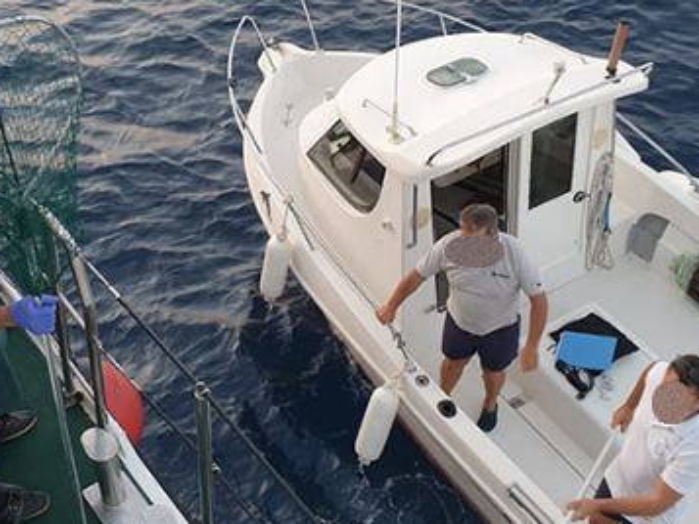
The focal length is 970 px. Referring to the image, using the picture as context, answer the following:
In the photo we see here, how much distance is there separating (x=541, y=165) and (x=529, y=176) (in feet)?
0.57

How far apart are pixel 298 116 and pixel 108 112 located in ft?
9.72

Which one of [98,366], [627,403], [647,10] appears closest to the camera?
[98,366]

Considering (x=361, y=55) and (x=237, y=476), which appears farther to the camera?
(x=361, y=55)

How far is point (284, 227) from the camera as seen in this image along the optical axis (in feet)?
27.3

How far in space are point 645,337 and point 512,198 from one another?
1.62 metres

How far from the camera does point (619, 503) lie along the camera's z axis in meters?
5.68

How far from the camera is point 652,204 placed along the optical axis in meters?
8.40

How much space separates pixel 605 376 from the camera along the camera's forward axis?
24.0 feet

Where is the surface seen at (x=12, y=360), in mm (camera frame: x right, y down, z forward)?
(-2035, 600, 5701)

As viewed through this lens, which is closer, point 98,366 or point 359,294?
point 98,366

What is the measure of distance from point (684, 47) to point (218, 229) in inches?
258

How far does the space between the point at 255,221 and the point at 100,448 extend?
5.72 metres

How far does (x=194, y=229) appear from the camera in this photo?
391 inches

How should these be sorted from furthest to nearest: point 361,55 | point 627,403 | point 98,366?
point 361,55 > point 627,403 > point 98,366

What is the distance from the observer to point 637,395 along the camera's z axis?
6.14 metres

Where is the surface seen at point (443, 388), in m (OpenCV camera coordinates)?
(0.69, 0.94, 7.28)

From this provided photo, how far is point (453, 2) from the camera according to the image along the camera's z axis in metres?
13.4

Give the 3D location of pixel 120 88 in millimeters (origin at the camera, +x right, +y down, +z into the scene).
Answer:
(-2822, -2139, 11686)

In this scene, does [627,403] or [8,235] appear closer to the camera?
[8,235]

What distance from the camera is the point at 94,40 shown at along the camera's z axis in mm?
12461

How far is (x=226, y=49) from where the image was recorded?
12542 mm

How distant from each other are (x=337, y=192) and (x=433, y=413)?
1.96 meters
